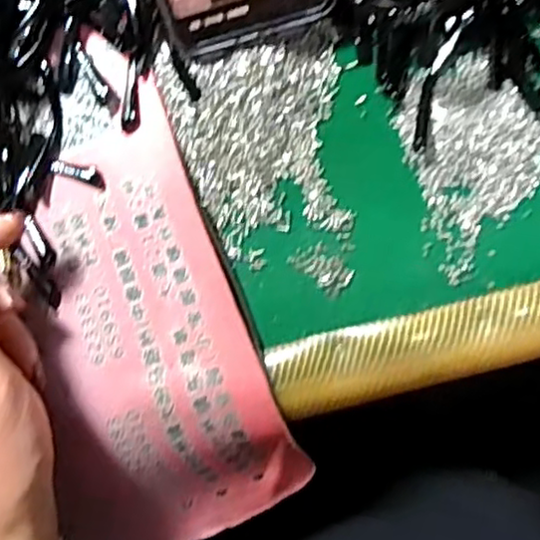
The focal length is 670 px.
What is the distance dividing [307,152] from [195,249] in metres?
0.068

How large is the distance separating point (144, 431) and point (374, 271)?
126 millimetres

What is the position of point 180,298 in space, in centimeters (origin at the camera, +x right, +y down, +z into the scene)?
(-4.1, 1.2, 31.3)

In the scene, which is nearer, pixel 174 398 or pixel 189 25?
pixel 189 25

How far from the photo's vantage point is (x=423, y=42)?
0.299 meters

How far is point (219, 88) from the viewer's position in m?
0.297

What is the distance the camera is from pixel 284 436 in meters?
0.329

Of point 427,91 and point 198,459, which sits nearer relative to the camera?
point 427,91

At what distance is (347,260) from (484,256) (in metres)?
0.059

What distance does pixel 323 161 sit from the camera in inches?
12.13

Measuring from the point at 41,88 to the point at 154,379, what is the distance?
0.149 m

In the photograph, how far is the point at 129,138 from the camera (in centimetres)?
31.0

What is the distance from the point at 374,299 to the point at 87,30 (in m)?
0.187

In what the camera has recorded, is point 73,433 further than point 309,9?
Yes

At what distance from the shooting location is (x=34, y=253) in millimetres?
318

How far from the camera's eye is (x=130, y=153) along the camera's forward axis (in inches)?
12.22

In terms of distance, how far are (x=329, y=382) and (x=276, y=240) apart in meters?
0.065

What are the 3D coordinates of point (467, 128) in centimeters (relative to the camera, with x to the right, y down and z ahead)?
(8.6, -6.3, 29.5)

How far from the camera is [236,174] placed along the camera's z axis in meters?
0.308

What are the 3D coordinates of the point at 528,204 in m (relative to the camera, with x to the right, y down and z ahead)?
(0.111, -0.030, 0.301)

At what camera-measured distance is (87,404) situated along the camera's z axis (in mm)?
315
